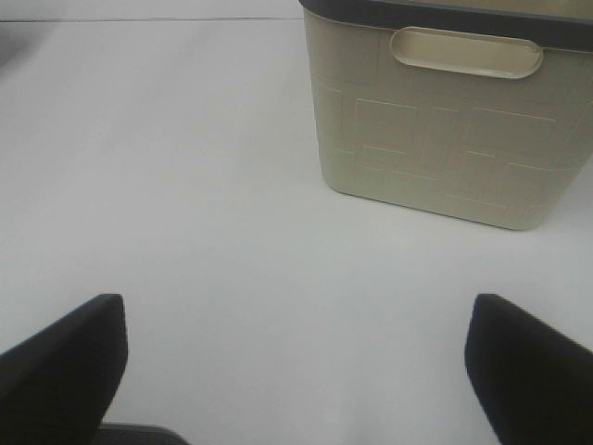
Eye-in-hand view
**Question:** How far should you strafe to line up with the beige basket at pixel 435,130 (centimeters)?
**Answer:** Probably 11.2 cm to the right.

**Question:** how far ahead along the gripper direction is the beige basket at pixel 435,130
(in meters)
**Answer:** Around 0.251 m to go.

